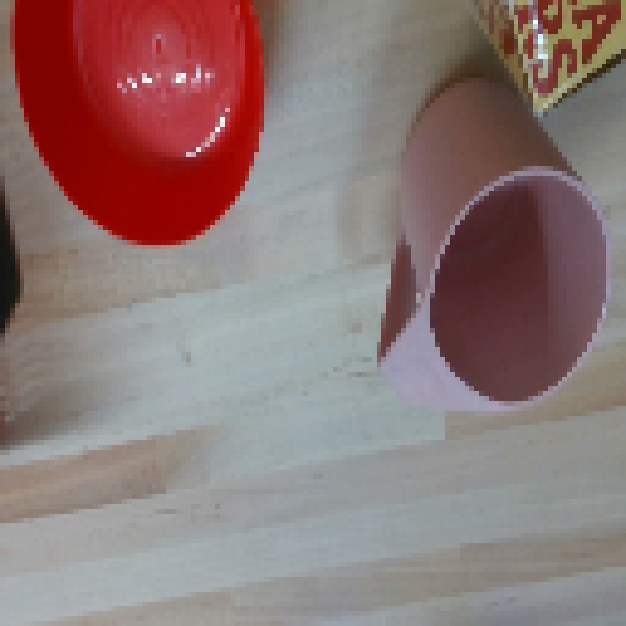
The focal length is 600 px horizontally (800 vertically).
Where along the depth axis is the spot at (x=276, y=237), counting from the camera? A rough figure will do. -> ~0.36 m
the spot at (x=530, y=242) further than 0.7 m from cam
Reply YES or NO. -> NO
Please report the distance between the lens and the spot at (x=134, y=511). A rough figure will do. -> ~0.42 m
